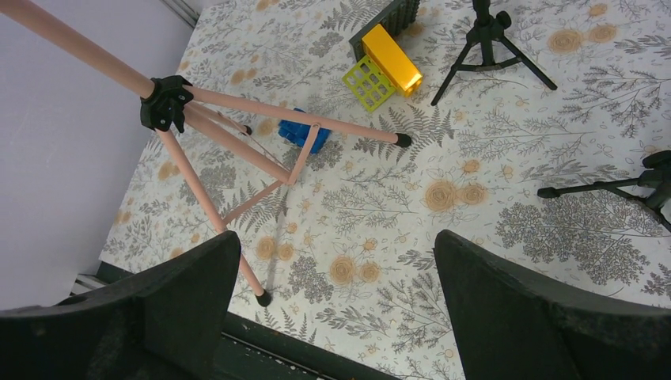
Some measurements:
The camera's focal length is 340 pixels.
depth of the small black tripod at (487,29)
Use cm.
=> Approximately 41.1 cm
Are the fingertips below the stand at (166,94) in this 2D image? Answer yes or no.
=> Yes
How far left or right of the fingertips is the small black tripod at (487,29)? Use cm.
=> Right 18.1 cm
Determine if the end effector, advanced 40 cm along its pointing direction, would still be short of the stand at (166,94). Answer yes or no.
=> No
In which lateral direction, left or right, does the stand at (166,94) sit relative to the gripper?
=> Left
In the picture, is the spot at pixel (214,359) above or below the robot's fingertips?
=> Below
